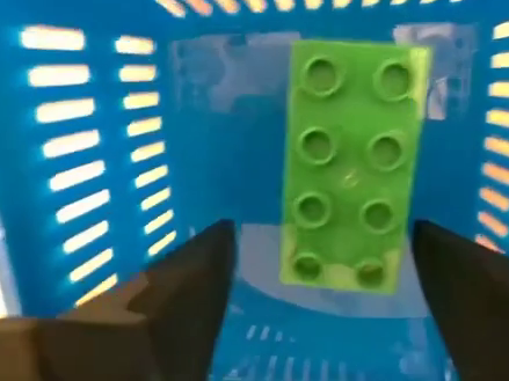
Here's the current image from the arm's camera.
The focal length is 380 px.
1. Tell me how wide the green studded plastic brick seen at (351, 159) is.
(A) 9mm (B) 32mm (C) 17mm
B
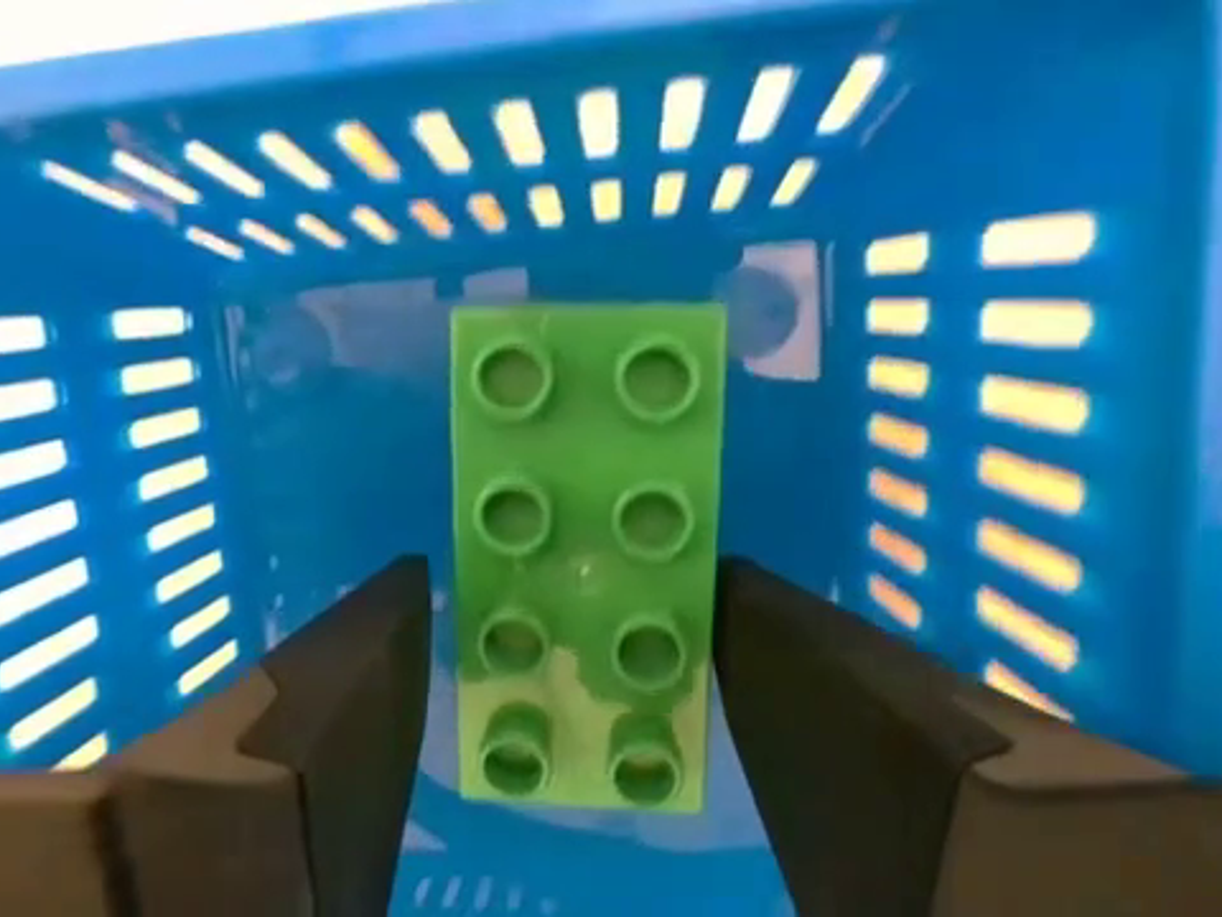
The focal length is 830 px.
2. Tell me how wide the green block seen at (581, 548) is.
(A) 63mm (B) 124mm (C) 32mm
C
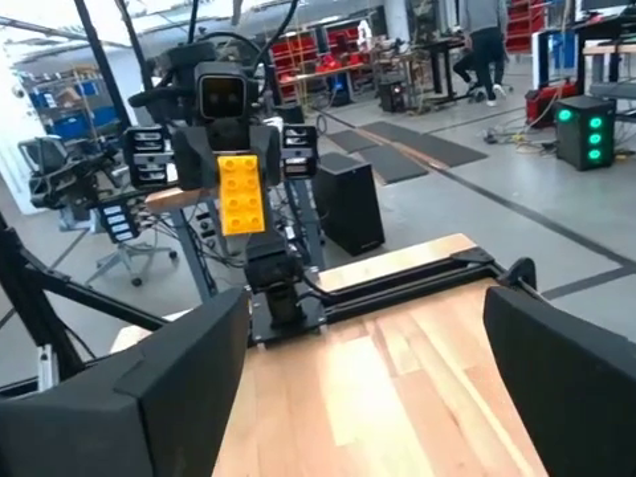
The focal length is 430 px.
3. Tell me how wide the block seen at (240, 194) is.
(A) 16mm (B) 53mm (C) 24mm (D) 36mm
D
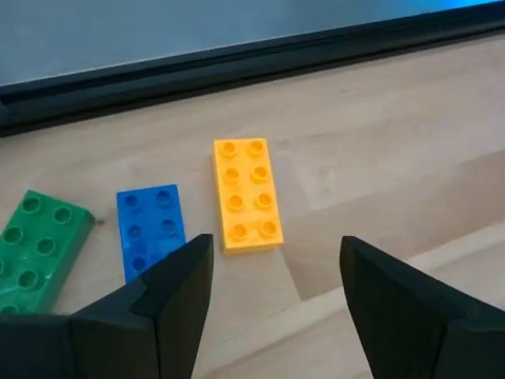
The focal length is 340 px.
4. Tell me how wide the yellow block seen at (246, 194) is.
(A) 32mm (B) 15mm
A
